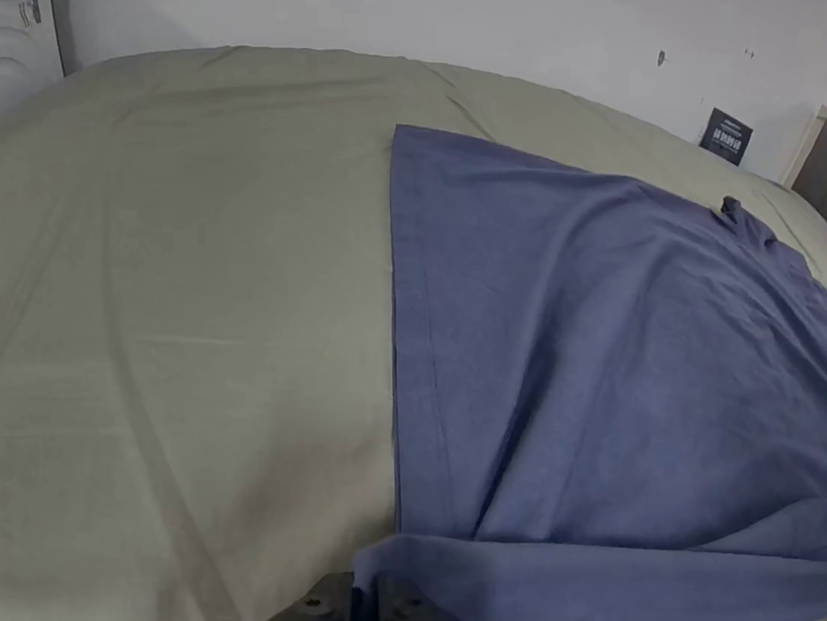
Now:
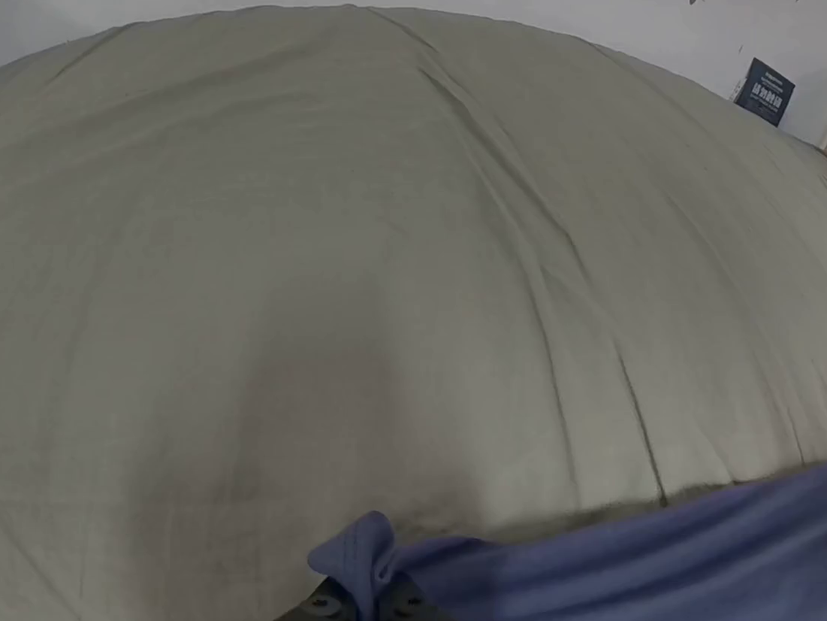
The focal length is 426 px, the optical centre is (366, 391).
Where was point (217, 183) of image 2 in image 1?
[356, 121]
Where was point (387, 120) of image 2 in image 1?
[435, 114]
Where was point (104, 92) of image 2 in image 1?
[260, 79]
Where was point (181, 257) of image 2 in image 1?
[347, 138]
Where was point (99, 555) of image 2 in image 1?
[324, 196]
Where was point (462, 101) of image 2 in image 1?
[474, 112]
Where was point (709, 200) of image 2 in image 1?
[617, 166]
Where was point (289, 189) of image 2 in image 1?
[392, 128]
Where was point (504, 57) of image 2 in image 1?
[504, 97]
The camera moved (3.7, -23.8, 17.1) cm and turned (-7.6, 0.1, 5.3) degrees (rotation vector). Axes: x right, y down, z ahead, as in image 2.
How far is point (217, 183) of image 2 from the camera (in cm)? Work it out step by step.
Same point in image 1: (356, 121)
Lens distortion: too large to triangulate
Depth ~ 19.8 cm
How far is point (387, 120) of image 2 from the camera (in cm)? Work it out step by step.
Same point in image 1: (435, 114)
Lens distortion: too large to triangulate
Depth ~ 23.7 cm
